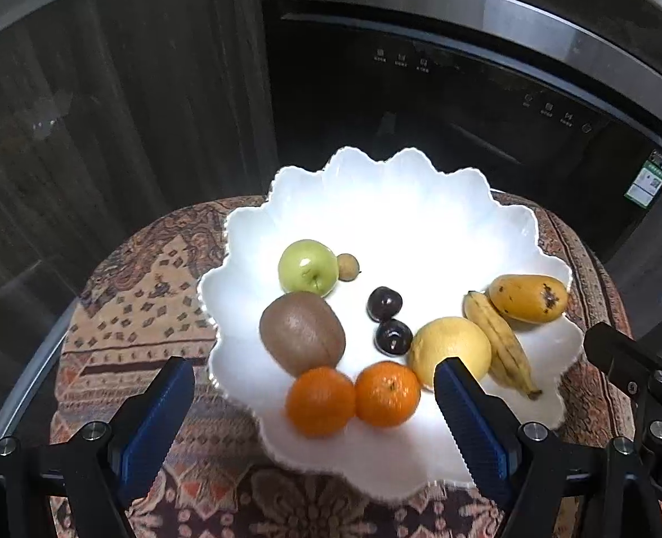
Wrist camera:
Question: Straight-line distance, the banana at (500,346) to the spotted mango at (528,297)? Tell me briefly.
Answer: Straight line: 4.1 centimetres.

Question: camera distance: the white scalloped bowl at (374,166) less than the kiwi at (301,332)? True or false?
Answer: False.

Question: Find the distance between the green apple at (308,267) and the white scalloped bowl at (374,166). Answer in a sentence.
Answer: My estimate is 11.9 centimetres.

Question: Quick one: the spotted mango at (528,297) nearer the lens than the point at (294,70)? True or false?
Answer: True.

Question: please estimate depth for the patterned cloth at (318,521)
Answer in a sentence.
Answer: I'd say 19.3 centimetres.

